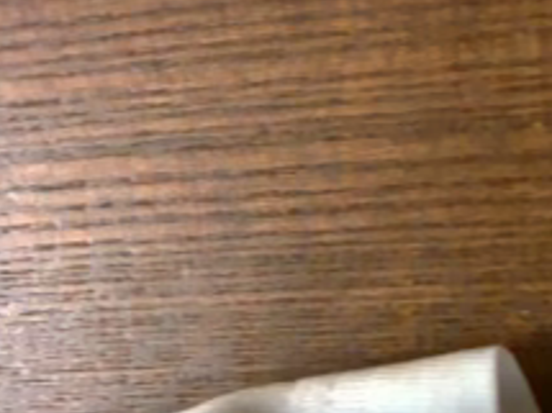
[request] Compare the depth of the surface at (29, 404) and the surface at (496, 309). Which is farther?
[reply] The surface at (29, 404).
